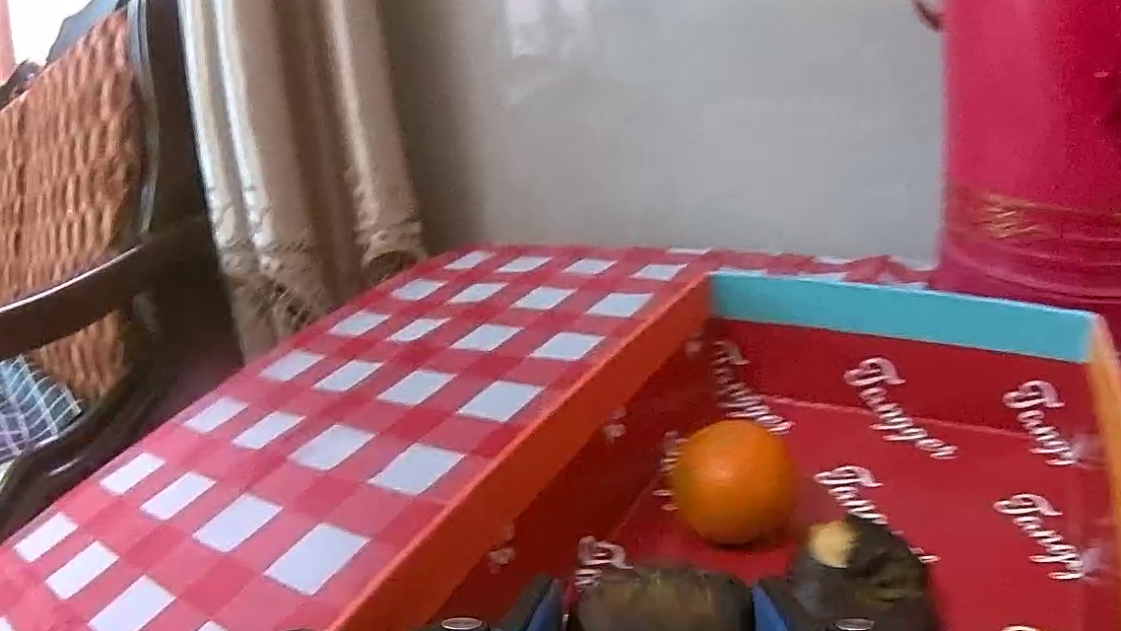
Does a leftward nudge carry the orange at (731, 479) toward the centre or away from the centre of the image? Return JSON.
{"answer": "toward the centre"}

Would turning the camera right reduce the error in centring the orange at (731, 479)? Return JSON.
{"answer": "yes"}

